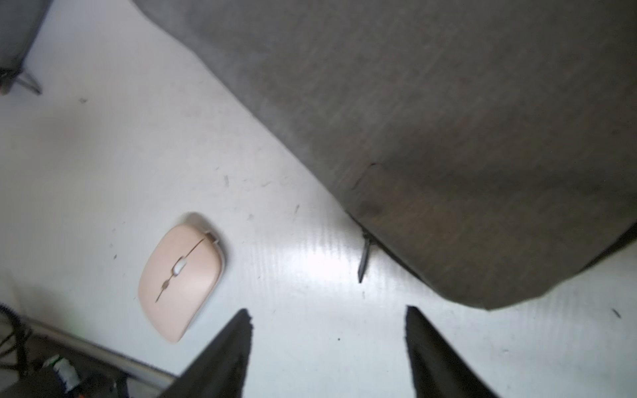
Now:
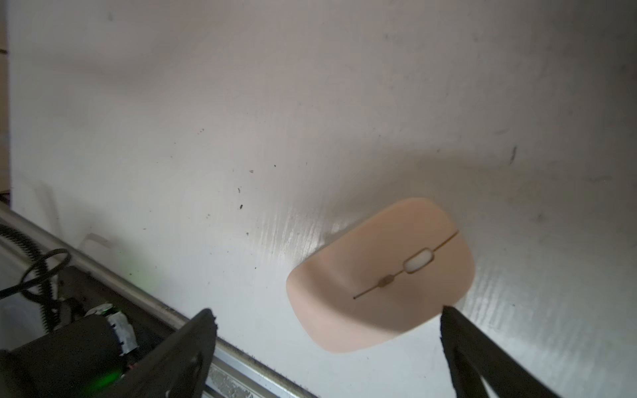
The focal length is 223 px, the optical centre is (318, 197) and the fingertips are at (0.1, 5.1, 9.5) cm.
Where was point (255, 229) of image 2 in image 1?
[127, 269]
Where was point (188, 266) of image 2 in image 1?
[100, 309]
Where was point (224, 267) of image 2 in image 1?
[118, 303]
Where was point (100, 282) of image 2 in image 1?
[53, 341]
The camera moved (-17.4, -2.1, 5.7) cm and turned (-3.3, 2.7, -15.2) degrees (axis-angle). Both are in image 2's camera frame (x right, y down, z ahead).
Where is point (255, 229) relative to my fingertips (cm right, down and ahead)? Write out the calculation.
Same point in image 1: (127, 269)
Lens distortion: small
Corrected for the turn = (127, 269) rotated by (3.3, -2.7, 15.2) degrees = (99, 203)
Shift in x = 99 - 255 = -156 px
Pixels from centre = 99 - 318 = -219 px
Depth = (focal length × move right - pixels from centre × move ahead) / shift = (223 × (-17.4) - (-219) × 5.7) / (-156) = (-3880.2 - (-1248.3)) / (-156) = -2631.9 / (-156) = 16.9 cm
Right of the camera ≈ -4.8 cm
Down from the camera ≈ 2.2 cm
Offset = (right, down, depth) - fingertips = (-4.8, 2.2, 16.9) - (0.1, 5.1, 9.5) = (-4.9, -2.9, 7.4) cm
If I closed now, would that point be between the fingertips? no
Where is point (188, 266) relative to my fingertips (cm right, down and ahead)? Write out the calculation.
Same point in image 1: (100, 309)
Lens distortion: small
Corrected for the turn = (100, 309) rotated by (3.3, -2.7, 15.2) degrees = (62, 235)
Shift in x = 62 - 188 = -126 px
Pixels from centre = 62 - 318 = -256 px
Depth = (focal length × move right - pixels from centre × move ahead) / shift = (223 × (-17.4) - (-256) × 5.7) / (-126) = (-3880.2 - (-1459.2)) / (-126) = -2421 / (-126) = 19.2 cm
Right of the camera ≈ -11.2 cm
Down from the camera ≈ 5.5 cm
Offset = (right, down, depth) - fingertips = (-11.2, 5.5, 19.2) - (0.1, 5.1, 9.5) = (-11.3, 0.4, 9.7) cm
If I closed now, would that point be between the fingertips? no
